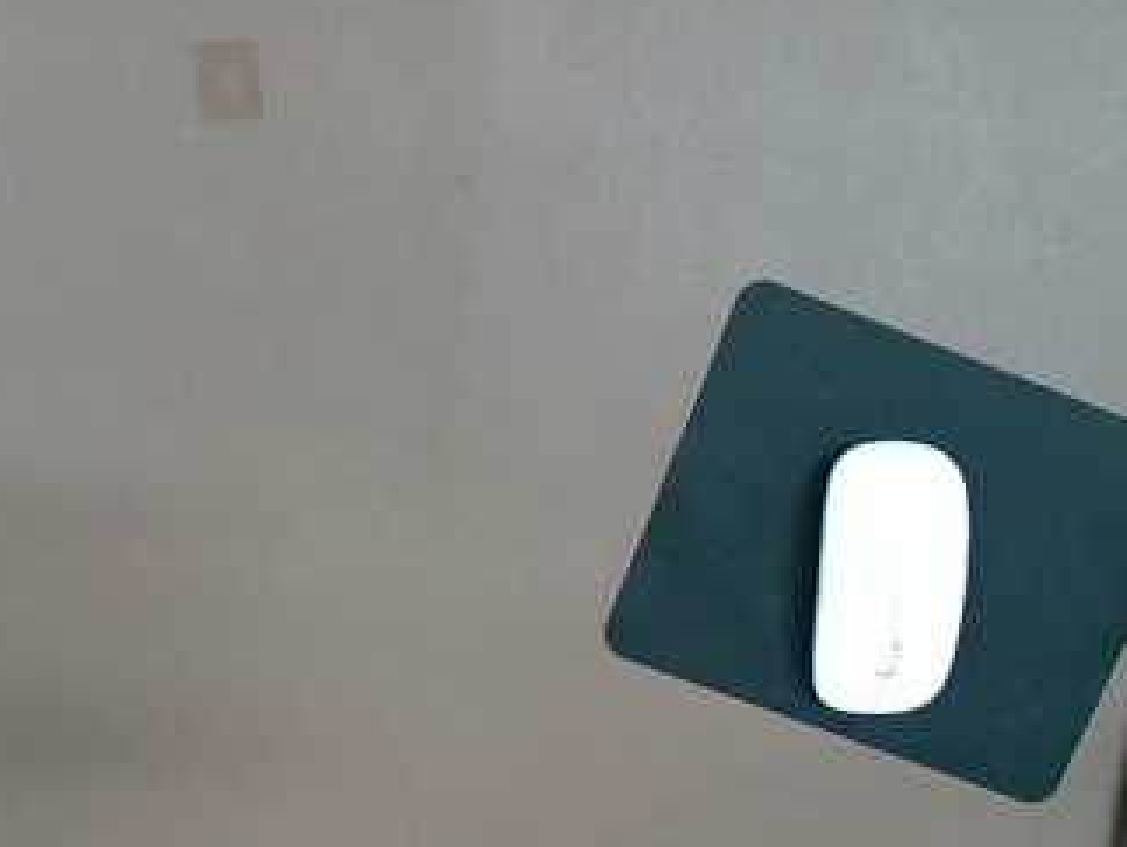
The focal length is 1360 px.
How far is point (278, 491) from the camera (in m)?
0.555
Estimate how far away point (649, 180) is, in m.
0.530
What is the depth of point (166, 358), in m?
0.545
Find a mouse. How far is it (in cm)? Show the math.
Pixel: (897, 505)
Endpoints: (881, 711), (904, 443)
Apparent size = √((904 - 881)² + (711 - 443)²) = 269 px
Actual size ≈ 11.0 cm
Depth = focal length × actual size / apparent size = 1360 × 11.0 / 269 = 55.6 cm
